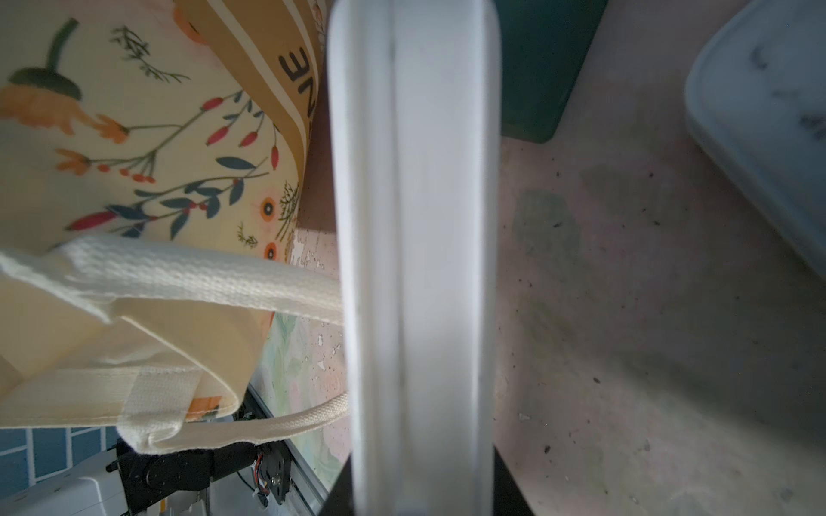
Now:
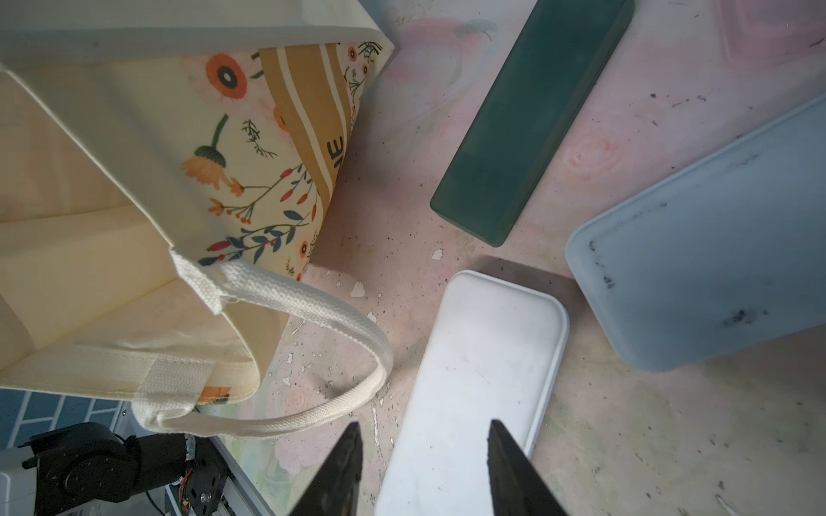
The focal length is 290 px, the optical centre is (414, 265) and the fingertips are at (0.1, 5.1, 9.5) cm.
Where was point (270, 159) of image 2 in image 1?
[176, 83]
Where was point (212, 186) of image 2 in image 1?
[57, 131]
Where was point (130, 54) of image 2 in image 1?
out of view
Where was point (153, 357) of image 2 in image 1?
[135, 371]
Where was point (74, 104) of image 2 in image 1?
out of view
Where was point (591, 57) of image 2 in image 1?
out of view
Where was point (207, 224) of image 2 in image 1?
[61, 191]
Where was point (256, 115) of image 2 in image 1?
[139, 21]
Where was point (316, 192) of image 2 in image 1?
[274, 129]
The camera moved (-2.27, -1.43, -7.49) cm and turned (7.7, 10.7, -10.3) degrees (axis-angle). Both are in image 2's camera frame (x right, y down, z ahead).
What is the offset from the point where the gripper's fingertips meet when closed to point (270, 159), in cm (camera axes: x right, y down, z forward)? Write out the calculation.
Same point in image 1: (176, 83)
Lens distortion: small
Without the rotation = (176, 83) rotated by (-7.7, -10.7, 10.3) degrees = (137, 61)
Disparity in x = 137 − 270 = -133 px
Pixels from centre = 137 − 414 = -277 px
Depth = (focal length × move right − pixels from centre × move ahead) / disparity = (290 × (-2.27) − (-277) × (-7.49)) / (-133) = (-658.3 − 2074.73) / (-133) = -2733.03 / (-133) = 20.5 cm
Right of the camera ≈ -10.2 cm
Down from the camera ≈ -7.0 cm
Offset = (right, down, depth) − fingertips = (-10.2, -7.0, 20.5) − (0.1, 5.1, 9.5) = (-10.3, -12.1, 11.0) cm
Between the fingers? no
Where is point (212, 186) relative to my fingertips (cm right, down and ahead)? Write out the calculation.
Same point in image 1: (57, 131)
Lens distortion: small
Without the rotation = (57, 131) rotated by (-7.7, -10.7, 10.3) degrees = (-43, 67)
Disparity in x = -43 − 212 = -255 px
Pixels from centre = -43 − 414 = -457 px
Depth = (focal length × move right − pixels from centre × move ahead) / disparity = (290 × (-2.27) − (-457) × (-7.49)) / (-255) = (-658.3 − 3422.93) / (-255) = -4081.23 / (-255) = 16.0 cm
Right of the camera ≈ -11.2 cm
Down from the camera ≈ -4.1 cm
Offset = (right, down, depth) − fingertips = (-11.2, -4.1, 16.0) − (0.1, 5.1, 9.5) = (-11.3, -9.2, 6.5) cm
Between the fingers? no
